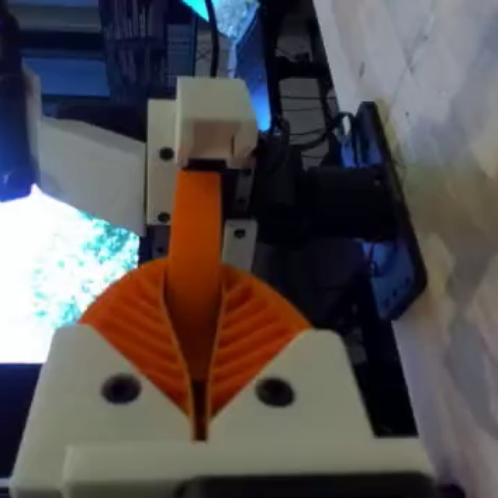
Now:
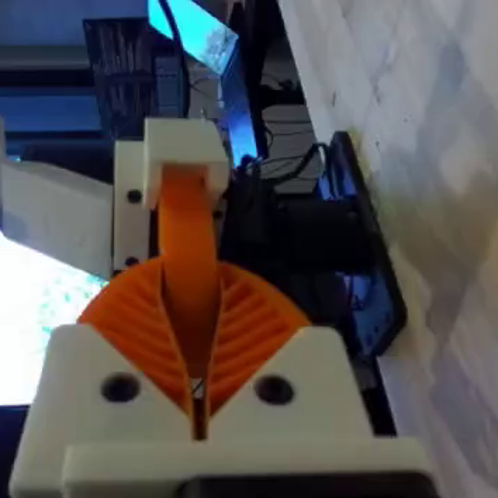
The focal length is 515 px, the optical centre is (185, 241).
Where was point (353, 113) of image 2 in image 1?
[383, 83]
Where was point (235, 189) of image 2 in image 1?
[264, 148]
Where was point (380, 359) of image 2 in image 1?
[395, 323]
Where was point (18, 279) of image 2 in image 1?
[19, 240]
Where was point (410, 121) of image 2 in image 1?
[444, 94]
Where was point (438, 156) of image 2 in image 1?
[472, 129]
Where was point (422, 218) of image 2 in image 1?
[450, 189]
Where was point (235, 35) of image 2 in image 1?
[256, 3]
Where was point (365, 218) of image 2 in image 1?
[389, 189]
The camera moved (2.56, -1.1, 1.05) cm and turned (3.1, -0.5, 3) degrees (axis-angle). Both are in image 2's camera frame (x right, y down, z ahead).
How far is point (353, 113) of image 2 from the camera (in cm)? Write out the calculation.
In image 1: (383, 83)
Lens distortion: small
Without the rotation = (383, 83) rotated by (-3.1, 0.5, -3) degrees = (377, 102)
Disparity in x = 377 - 353 = 24 px
Pixels from centre = 377 - 185 = 192 px
Depth = (focal length * move right - pixels from centre * move ahead) / disparity = (515 * 2.56 - 192 * 1.05) / 24 = (1318.4 - 201.6) / 24 = 1116.8 / 24 = 46.5 cm
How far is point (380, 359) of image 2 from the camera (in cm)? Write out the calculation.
In image 1: (395, 323)
Lens distortion: small
Without the rotation = (395, 323) rotated by (-3.1, 0.5, -3) degrees = (407, 341)
Disparity in x = 407 - 380 = 27 px
Pixels from centre = 407 - 185 = 222 px
Depth = (focal length * move right - pixels from centre * move ahead) / disparity = (515 * 2.56 - 222 * 1.05) / 27 = (1318.4 - 233.1) / 27 = 1085.3 / 27 = 40.2 cm
